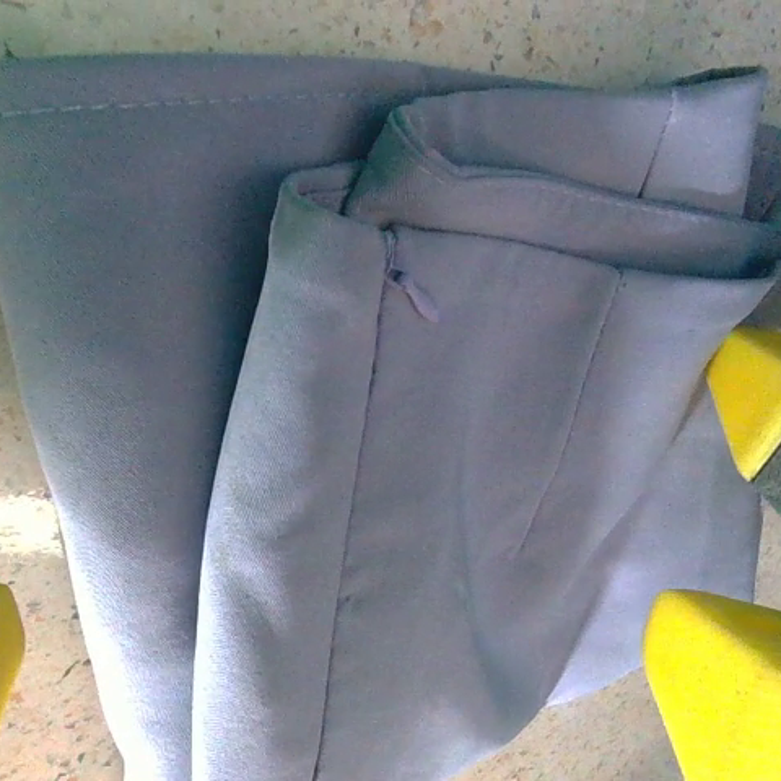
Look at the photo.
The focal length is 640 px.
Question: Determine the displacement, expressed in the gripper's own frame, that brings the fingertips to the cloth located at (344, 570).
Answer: right by 0.3cm / down by 2.4cm / forward by 3.7cm

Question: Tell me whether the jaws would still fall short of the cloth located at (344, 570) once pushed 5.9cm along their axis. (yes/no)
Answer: no

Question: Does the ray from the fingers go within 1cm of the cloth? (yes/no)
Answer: no

